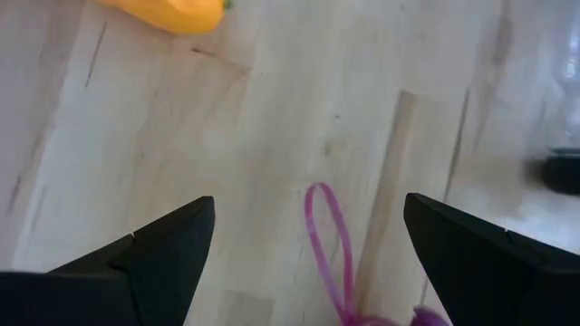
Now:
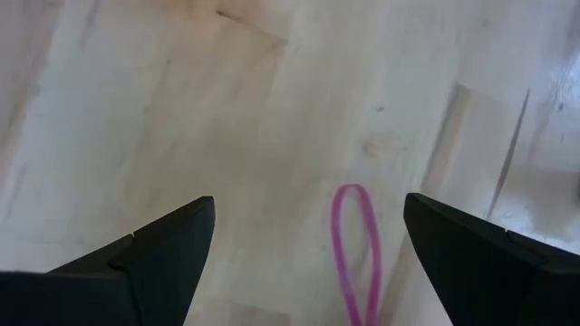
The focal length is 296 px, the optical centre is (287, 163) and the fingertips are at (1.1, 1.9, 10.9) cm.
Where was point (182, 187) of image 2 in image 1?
[175, 194]
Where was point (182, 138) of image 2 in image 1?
[171, 154]
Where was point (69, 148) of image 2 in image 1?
[81, 168]
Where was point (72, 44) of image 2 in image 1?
[79, 86]
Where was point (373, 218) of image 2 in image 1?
[339, 210]
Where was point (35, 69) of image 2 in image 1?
[52, 108]
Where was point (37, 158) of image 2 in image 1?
[57, 178]
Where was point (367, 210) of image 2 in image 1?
[333, 204]
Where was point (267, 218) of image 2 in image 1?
[248, 216]
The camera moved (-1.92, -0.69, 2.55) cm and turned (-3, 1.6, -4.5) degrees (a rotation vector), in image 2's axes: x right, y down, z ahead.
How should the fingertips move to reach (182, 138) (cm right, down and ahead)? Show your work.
Match in image 1: (171, 154)
Lens distortion: small
Without the rotation = (171, 154) rotated by (3, -1.6, 4.5) degrees = (163, 129)
Shift in x = 163 - 182 = -19 px
Pixels from centre = 163 - 287 = -124 px
Depth = (focal length * move right - pixels from centre * move ahead) / shift = (296 * (-1.92) - (-124) * 2.55) / (-19) = (-568.32 - (-316.2)) / (-19) = -252.12 / (-19) = 13.3 cm
Right of the camera = (x - centre x) * depth / focal length = (182 - 287) * 13.3 / 296 = -4.7 cm
Down from the camera = (y - centre y) * depth / focal length = (138 - 163) * 13.3 / 296 = -1.1 cm
Offset = (right, down, depth) - fingertips = (-4.7, -1.1, 13.3) - (1.1, 1.9, 10.9) = (-5.8, -3.0, 2.4) cm
Would closing now pinch that exact spot? no
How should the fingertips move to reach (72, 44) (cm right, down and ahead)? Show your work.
Match in image 1: (79, 86)
Lens distortion: small
Without the rotation = (79, 86) rotated by (3, -1.6, 4.5) degrees = (70, 50)
Shift in y = 50 - 44 = 6 px, too small to triangulate
Depth ~ 12.0 cm
Right of the camera ~ -8.9 cm
Down from the camera ~ -4.9 cm
Offset = (right, down, depth) - fingertips = (-8.9, -4.9, 12.0) - (1.1, 1.9, 10.9) = (-10.0, -6.8, 1.1) cm
Would closing now pinch that exact spot? no
